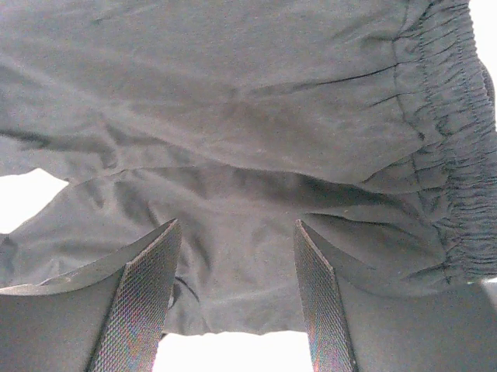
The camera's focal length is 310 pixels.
Tell me which way, left or right, the TCP should go for the trousers near (256, 115). Answer: right
From the tips of the fingers, how far forward along the approach axis is the trousers near (256, 115)? Answer: 11.6 cm
